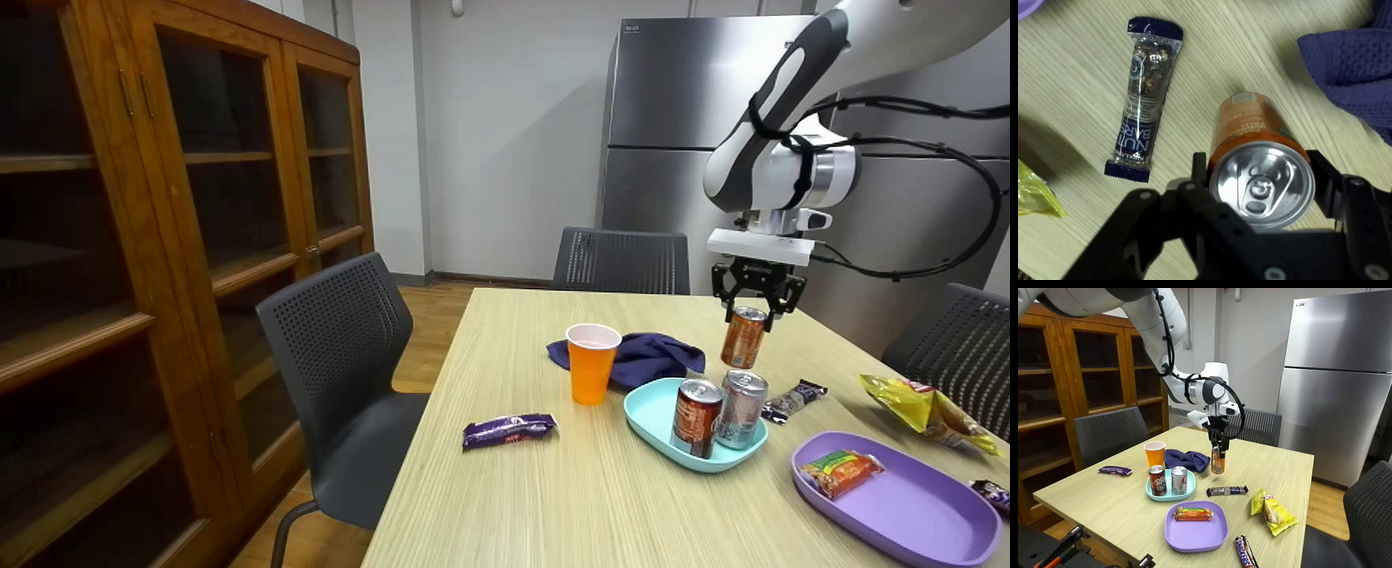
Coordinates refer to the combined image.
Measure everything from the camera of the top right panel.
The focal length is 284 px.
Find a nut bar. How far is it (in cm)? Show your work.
Position in the image: (1144, 101)
Edges: (1131, 180), (1157, 18)
Size in pixels = sqrt((1157 - 1131)^2 + (180 - 18)^2) = 164 px
True size ≈ 15.8 cm
Distance = focal length * true size / size in pixels = 284 * 15.8 / 164 = 27.4 cm
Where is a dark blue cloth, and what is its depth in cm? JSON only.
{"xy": [1376, 74], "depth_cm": 20.8}
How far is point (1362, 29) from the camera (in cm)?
20.4
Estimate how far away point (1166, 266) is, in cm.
36.8
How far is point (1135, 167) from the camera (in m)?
0.29
